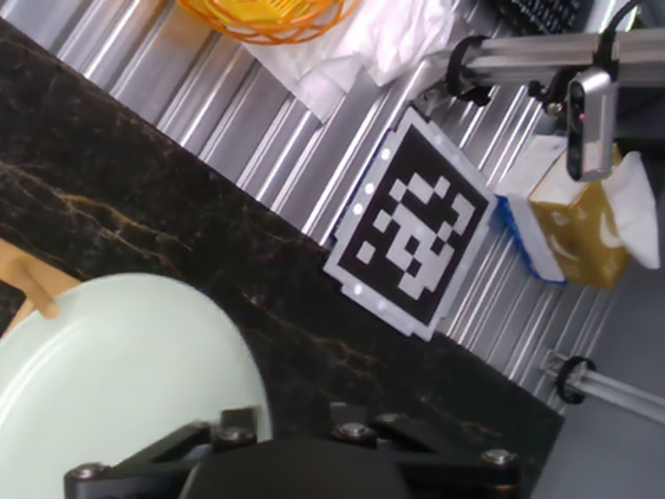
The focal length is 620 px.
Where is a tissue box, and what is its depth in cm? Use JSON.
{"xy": [571, 205], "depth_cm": 61.2}
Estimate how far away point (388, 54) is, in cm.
53.7
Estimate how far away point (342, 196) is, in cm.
55.7
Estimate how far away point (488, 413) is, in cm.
75.2
